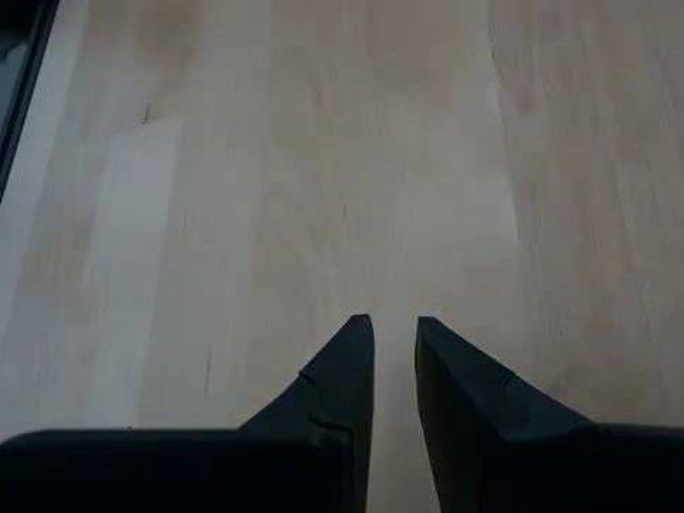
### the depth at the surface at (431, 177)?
Its depth is about 14.8 cm.

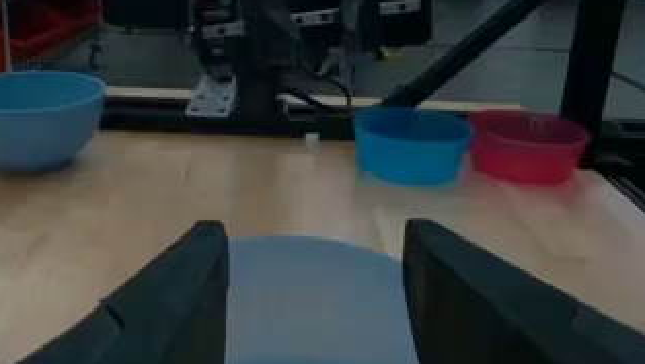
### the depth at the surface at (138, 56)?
Its depth is about 340.8 cm.

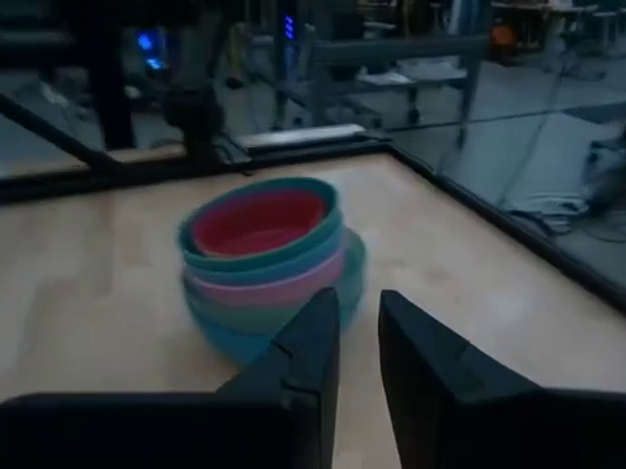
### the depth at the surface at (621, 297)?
Its depth is about 46.4 cm.

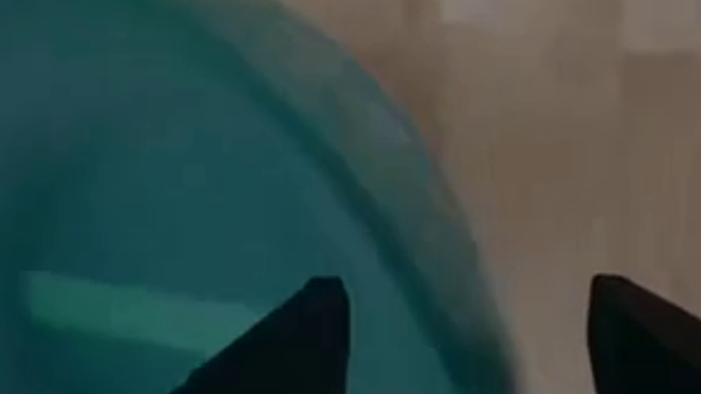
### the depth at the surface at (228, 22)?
Its depth is about 18.3 cm.

